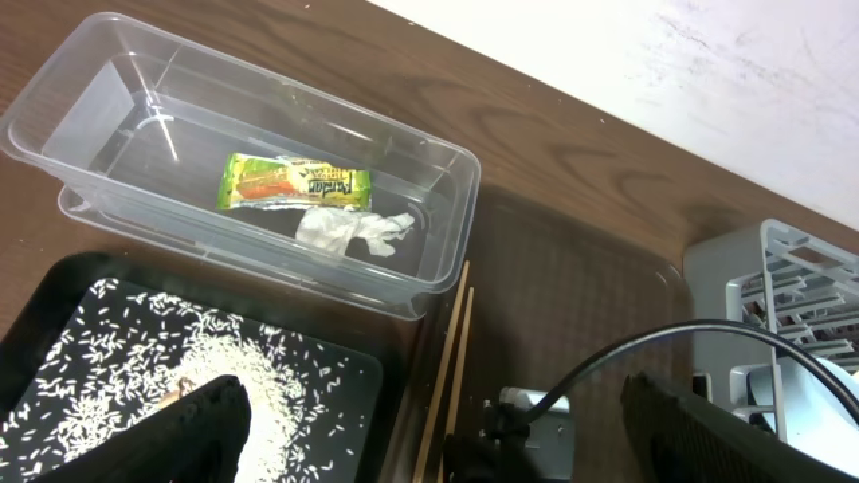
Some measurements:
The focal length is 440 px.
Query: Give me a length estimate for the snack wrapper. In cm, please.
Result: That's around 13.2 cm.
